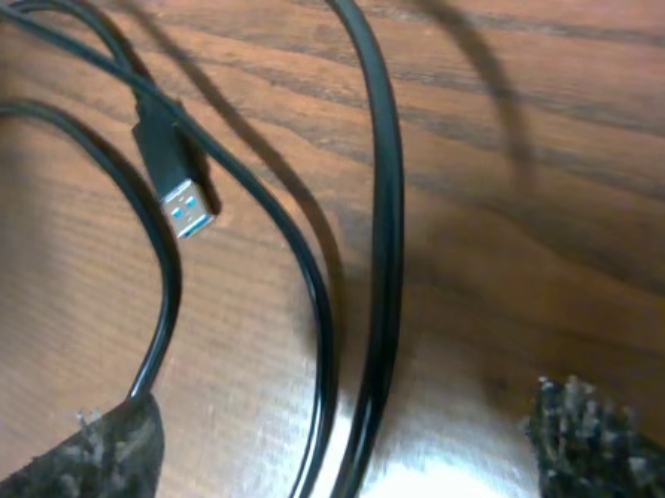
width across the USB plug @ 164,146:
1.5 cm
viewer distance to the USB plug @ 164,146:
15.0 cm
